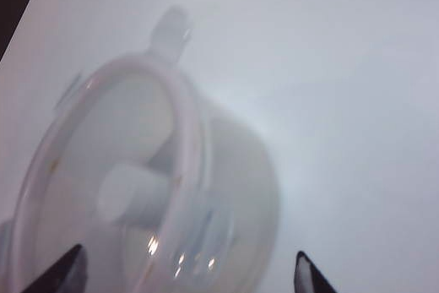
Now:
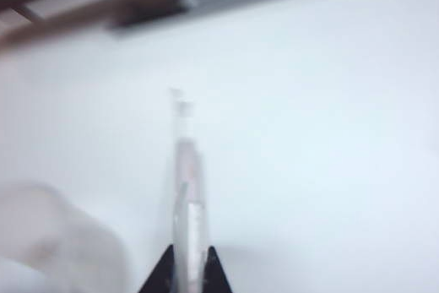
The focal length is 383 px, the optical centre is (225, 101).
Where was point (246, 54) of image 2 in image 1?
out of view
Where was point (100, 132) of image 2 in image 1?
out of view
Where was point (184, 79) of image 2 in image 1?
out of view
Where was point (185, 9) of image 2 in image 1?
out of view
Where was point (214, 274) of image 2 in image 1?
on the gripper
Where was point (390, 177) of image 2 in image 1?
out of view
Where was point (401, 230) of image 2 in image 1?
out of view
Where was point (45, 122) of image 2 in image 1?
out of view
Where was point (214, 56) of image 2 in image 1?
out of view
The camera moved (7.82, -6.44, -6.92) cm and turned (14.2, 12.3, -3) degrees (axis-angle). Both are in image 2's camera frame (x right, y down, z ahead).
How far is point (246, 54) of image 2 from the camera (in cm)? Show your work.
Same point in image 1: out of view, so can't triangulate
Depth by eye ≈ 37.9 cm
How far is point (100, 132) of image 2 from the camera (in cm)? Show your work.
Same point in image 1: out of view, so can't triangulate
Depth by eye ≈ 41.9 cm
